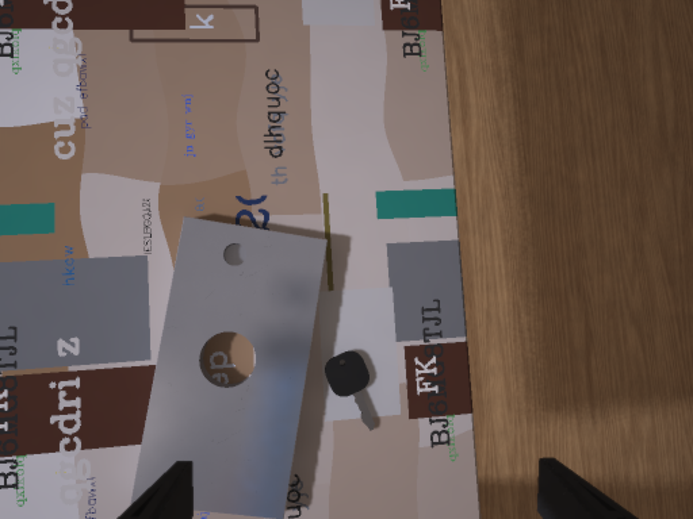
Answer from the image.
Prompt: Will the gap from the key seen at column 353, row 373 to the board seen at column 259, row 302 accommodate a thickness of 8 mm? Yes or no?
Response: yes

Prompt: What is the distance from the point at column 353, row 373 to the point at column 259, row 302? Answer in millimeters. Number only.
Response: 78

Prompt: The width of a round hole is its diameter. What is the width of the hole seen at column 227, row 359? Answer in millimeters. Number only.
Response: 35

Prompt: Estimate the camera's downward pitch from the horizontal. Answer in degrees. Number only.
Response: 83

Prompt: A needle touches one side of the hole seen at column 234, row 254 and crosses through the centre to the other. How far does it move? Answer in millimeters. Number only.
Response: 15

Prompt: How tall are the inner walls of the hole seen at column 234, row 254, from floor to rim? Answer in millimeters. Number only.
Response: 6

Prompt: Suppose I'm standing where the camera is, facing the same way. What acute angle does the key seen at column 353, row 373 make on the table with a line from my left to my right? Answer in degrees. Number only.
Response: 66

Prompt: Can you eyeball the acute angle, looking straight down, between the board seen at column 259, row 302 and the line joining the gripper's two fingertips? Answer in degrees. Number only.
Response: 81

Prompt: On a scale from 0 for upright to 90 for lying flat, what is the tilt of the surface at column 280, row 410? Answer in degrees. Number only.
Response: 90

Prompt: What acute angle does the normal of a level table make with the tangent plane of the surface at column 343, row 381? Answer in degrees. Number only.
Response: 90

